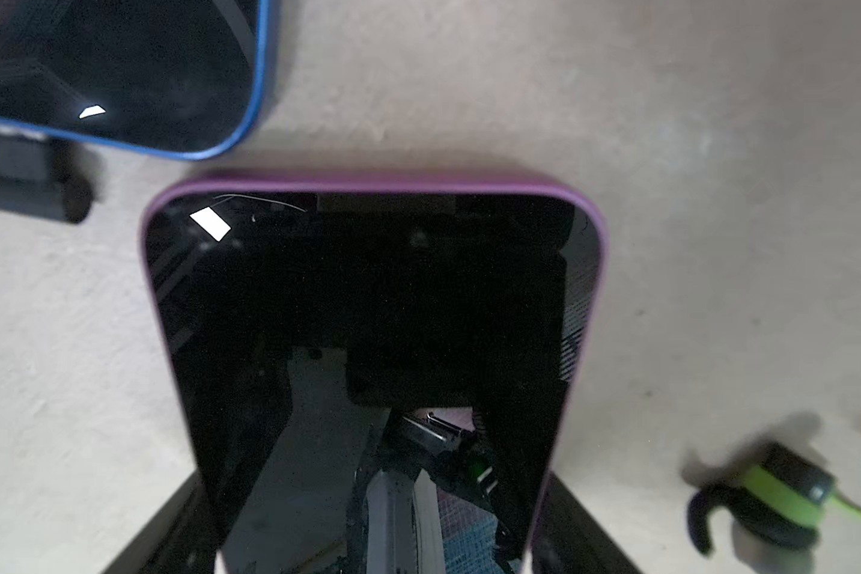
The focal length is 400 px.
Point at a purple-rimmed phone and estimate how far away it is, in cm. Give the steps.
Pixel: (373, 308)
Endpoints: (181, 401), (565, 401)
Size in the image = 565 - 181 = 384 px
True size: about 7.5 cm
Distance from the camera = focal length * true size / size in the image = 400 * 7.5 / 384 = 7.8 cm
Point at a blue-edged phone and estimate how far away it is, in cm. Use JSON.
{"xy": [89, 25], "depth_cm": 5.7}
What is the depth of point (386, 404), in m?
0.079
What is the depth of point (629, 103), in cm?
6.1
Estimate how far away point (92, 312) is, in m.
0.080
